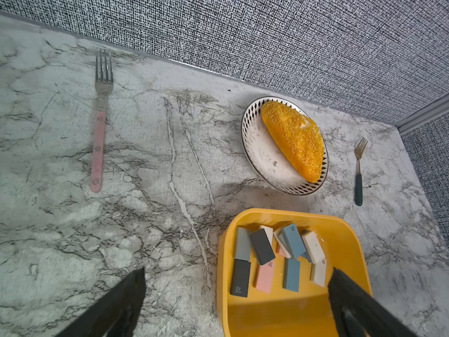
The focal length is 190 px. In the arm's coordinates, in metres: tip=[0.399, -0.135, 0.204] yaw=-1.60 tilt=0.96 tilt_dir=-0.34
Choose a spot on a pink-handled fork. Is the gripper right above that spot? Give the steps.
Pink-handled fork: pixel (98, 131)
Going straight down, the gripper lands at: (177, 269)
Offset right in the image: about -0.130 m
Offset up in the image: about 0.168 m
Image right, in the arm's axes = (cos(yaw), sin(yaw)) = (cos(-1.60), sin(-1.60)) = (-0.029, -1.000)
Image up, in the arm's axes = (-sin(yaw), cos(yaw)) = (1.000, -0.029)
Move = offset right * image right + offset up * image up = -0.130 * (-0.029, -1.000) + 0.168 * (1.000, -0.029) = (0.172, 0.125) m
Goal = tip + move = (0.399, -0.135) + (0.172, 0.125) = (0.571, -0.010) m
Length of the move = sqrt(0.172^2 + 0.125^2) = 0.213 m
Lined up (within 0.02 m)? 0.213 >= 0.02, so no
